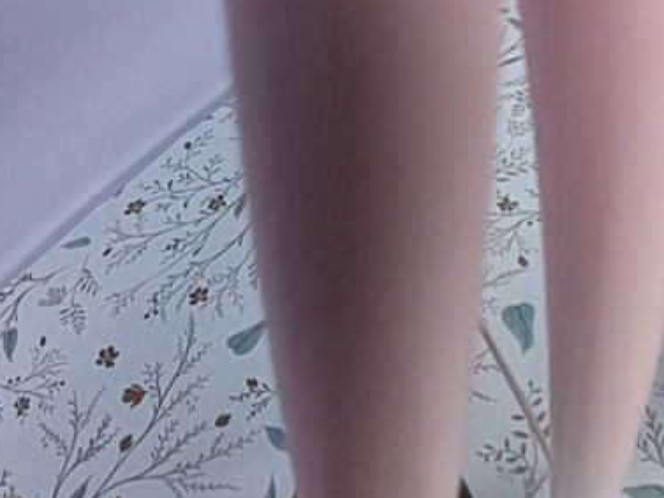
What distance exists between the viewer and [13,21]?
0.403 meters

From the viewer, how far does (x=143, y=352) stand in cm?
37.1

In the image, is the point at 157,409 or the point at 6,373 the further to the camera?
the point at 6,373

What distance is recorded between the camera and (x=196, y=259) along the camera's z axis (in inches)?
16.51

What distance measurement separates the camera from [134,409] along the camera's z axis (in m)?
0.344

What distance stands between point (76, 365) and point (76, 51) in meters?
0.257

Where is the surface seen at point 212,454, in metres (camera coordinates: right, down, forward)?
(-0.066, 0.113, 0.313)

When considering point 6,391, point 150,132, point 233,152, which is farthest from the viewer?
point 150,132

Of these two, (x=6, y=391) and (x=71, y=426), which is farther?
(x=6, y=391)

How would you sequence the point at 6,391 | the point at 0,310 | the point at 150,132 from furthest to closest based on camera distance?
the point at 150,132 → the point at 0,310 → the point at 6,391

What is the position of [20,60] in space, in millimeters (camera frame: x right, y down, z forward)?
(-251, -143, 420)

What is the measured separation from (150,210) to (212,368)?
17.1cm

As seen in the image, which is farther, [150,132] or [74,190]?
[150,132]

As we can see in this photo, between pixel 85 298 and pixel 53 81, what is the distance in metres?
0.183

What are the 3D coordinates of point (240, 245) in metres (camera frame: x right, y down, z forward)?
(-0.064, -0.002, 0.419)

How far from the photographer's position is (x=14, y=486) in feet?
1.047

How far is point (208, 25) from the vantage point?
54.9 cm

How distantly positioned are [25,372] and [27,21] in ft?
0.871

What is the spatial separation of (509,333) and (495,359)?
1.9cm

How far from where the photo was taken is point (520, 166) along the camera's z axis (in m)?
0.412

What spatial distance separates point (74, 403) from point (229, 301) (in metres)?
0.123

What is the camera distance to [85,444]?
0.333 m

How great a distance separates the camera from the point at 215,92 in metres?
0.585
